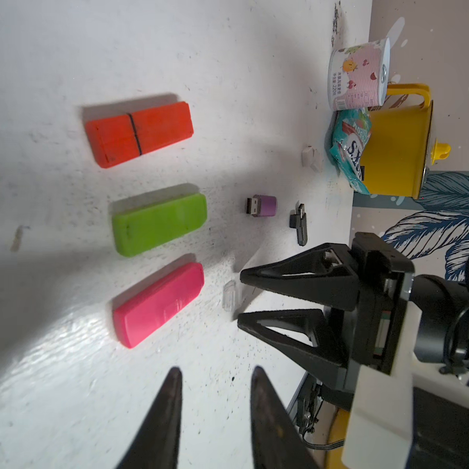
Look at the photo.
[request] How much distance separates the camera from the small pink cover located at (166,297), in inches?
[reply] 5.3 in
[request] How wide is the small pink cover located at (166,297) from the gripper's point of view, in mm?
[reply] 20 mm
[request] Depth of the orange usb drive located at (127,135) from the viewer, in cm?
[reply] 10.7 cm
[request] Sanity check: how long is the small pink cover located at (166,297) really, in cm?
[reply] 5.6 cm
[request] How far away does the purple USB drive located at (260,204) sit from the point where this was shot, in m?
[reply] 0.213 m
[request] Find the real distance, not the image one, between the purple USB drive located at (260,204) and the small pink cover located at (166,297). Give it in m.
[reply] 0.111 m
